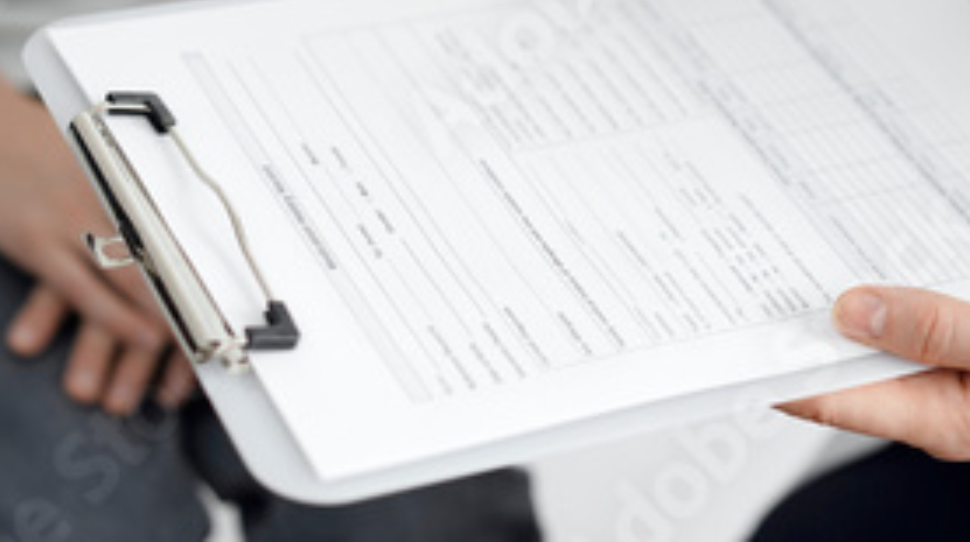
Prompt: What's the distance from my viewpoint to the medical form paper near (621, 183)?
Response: around 86.3 centimeters

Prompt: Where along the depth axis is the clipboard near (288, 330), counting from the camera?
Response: around 78.0 centimeters

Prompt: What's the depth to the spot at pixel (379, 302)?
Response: around 80.7 centimeters

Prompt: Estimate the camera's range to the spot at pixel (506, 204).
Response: around 84.8 centimeters

